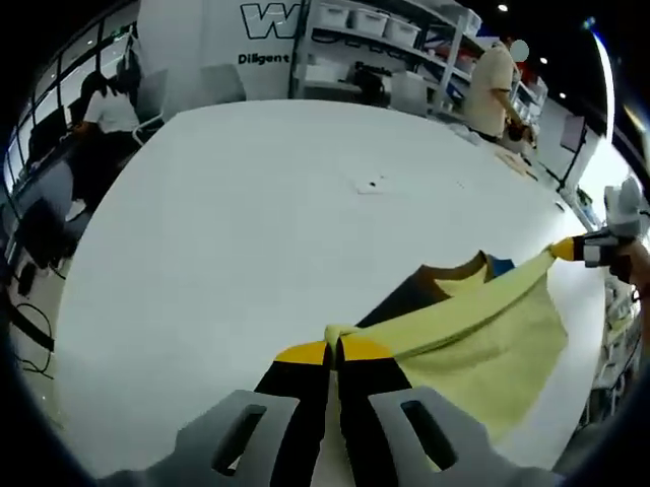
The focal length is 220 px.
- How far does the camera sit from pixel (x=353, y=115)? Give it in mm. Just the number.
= 596
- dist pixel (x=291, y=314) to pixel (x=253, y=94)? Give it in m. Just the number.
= 2.370
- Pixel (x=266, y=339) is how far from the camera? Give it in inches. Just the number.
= 6.0
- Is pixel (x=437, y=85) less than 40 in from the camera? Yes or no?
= No
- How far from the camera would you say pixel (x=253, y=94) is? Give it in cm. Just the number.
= 173.9
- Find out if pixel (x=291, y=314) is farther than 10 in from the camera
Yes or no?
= No
